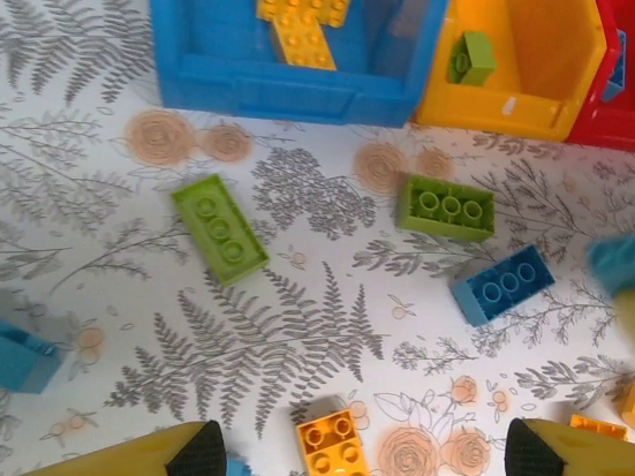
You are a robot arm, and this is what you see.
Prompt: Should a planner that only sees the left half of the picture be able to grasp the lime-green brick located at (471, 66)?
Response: no

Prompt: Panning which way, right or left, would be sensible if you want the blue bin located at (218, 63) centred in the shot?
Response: left

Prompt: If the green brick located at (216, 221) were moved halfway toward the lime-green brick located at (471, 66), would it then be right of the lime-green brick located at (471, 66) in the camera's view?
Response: no

